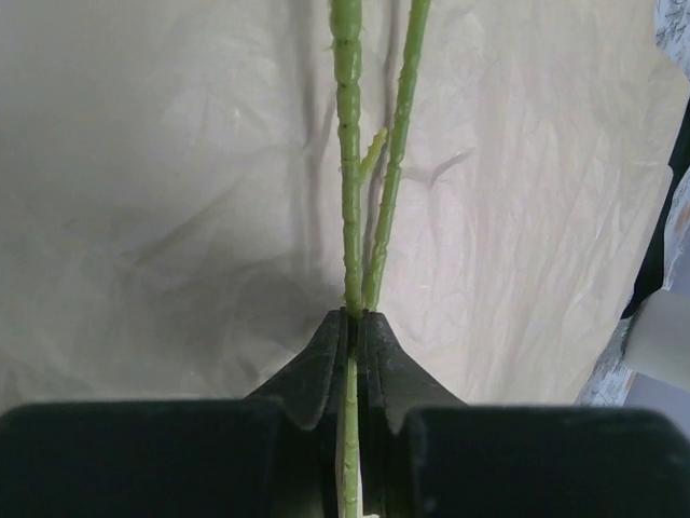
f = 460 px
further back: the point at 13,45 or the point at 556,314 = point at 556,314
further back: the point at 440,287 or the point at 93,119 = point at 440,287
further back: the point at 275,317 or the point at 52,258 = point at 275,317
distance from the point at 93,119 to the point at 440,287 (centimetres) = 13.6
